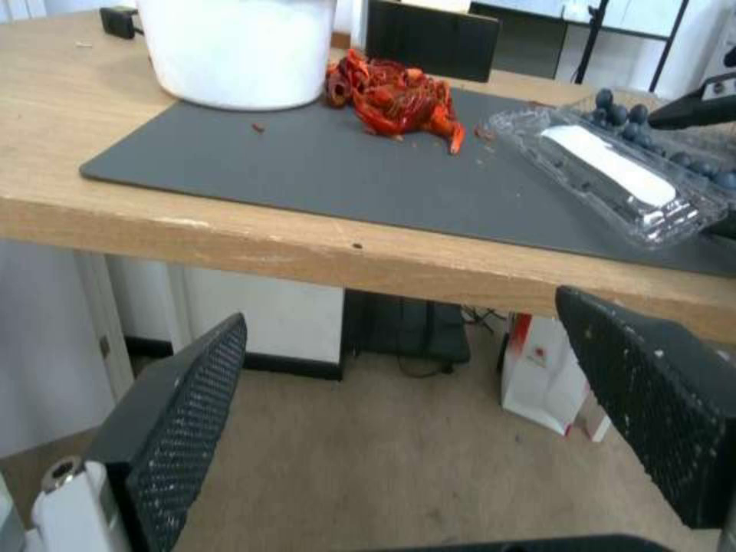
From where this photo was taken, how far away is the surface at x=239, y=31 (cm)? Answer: Around 33.3 centimeters.
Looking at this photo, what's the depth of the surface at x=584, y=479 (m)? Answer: The surface at x=584, y=479 sits about 1.036 meters away.
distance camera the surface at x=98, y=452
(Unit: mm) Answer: About 69 millimeters.
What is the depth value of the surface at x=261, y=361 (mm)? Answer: Roughly 1155 millimeters.
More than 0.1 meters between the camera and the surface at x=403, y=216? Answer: Yes.
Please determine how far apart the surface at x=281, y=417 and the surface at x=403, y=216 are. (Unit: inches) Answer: Somewhere around 35.7 inches.
